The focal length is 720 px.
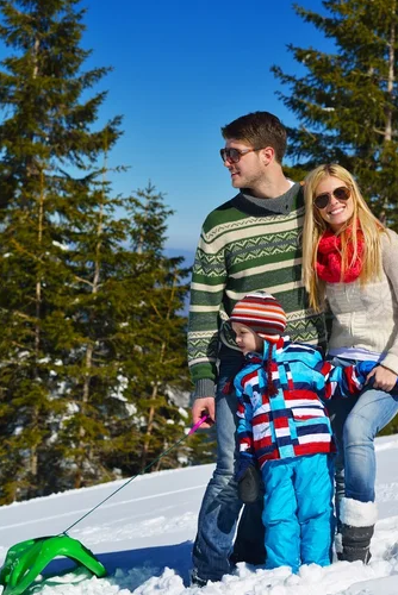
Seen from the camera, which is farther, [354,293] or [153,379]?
[153,379]

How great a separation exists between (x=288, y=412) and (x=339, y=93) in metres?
13.4

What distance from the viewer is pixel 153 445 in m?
16.7

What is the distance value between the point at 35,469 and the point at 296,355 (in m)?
13.1

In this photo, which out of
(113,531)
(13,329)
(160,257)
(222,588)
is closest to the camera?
(222,588)

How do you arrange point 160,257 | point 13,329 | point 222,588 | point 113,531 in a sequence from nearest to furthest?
point 222,588 < point 113,531 < point 13,329 < point 160,257

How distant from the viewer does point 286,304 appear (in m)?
3.12

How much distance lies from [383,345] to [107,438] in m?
13.1

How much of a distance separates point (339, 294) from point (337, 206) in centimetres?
37

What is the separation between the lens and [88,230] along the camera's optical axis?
52.9ft

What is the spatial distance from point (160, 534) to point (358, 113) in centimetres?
1173

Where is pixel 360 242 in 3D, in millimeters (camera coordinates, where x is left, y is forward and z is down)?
(-666, 2979, -229)

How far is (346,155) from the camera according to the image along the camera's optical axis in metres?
15.2

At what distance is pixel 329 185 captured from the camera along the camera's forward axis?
3054 mm

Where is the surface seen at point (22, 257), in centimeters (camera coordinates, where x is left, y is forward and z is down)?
(370, 1501, -83)

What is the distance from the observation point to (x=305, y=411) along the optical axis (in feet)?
9.70

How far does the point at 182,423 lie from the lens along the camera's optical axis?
682 inches

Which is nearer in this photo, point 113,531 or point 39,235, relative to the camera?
point 113,531

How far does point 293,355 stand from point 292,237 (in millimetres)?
510

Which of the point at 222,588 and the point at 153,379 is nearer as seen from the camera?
the point at 222,588

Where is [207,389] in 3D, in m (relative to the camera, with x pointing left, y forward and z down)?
(-0.04, 3.18, 0.41)

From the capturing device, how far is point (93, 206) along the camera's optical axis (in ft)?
53.2

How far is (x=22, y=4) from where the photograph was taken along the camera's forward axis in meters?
17.5
